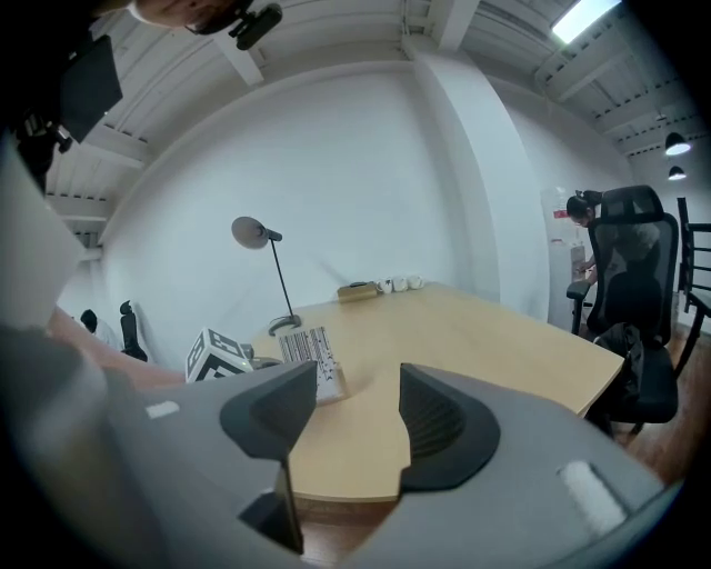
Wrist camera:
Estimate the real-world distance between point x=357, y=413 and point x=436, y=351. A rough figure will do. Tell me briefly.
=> Looks like 0.21 m.
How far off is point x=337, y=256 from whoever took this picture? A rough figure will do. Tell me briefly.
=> Around 1.05 m.
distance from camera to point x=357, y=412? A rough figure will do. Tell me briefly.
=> Approximately 0.23 m.
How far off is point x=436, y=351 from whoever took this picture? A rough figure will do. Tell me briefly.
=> 0.34 m from the camera.
